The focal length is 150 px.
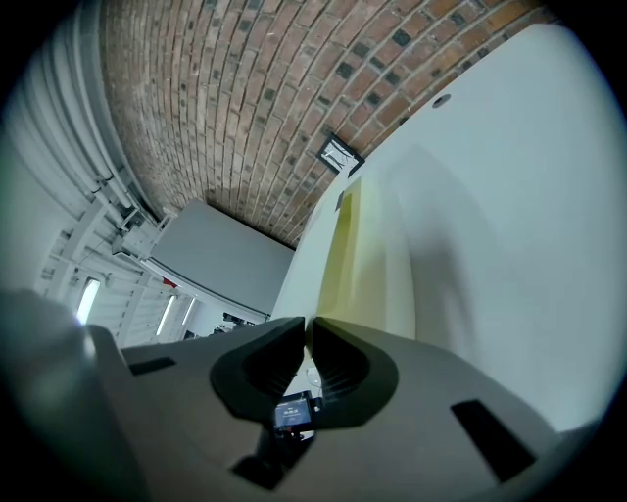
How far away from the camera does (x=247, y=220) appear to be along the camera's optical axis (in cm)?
106.8

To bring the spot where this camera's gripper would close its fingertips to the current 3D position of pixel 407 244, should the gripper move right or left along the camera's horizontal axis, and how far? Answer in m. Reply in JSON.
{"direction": "right", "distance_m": 0.143}

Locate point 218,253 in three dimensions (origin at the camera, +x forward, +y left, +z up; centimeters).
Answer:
(85.3, 58.0, -3.9)

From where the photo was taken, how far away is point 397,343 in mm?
62

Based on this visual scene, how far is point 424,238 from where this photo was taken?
0.541ft

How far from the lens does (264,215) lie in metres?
0.963

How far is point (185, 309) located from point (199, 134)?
4851 millimetres

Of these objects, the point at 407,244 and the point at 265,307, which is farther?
the point at 265,307

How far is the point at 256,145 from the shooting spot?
0.545 metres

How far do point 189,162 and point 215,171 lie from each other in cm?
21.1

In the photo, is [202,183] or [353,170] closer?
[353,170]

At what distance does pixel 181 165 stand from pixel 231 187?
417 mm

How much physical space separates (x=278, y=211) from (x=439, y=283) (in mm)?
872

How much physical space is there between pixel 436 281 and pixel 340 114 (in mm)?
529

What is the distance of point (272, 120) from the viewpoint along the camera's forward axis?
0.440 meters

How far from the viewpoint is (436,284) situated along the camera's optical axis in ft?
0.422

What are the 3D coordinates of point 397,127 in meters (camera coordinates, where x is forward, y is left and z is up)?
(0.356, -0.274, 0.379)

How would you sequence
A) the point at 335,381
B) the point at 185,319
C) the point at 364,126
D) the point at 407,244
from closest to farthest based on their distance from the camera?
the point at 335,381
the point at 407,244
the point at 364,126
the point at 185,319

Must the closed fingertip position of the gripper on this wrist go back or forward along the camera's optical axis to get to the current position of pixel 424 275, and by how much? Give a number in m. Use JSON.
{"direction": "forward", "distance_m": 0.040}

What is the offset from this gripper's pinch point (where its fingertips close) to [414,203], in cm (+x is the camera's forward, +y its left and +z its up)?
(9.6, -17.2, 12.3)

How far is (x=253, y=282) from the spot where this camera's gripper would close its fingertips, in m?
0.887

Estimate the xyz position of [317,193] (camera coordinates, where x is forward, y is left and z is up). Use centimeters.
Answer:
(69.2, -3.5, 25.9)

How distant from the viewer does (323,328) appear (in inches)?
3.48

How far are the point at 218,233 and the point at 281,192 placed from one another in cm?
51.4

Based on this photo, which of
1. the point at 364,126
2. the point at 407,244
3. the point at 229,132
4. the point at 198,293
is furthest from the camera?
the point at 198,293

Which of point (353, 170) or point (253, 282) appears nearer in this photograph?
point (353, 170)

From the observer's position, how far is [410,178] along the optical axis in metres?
0.230
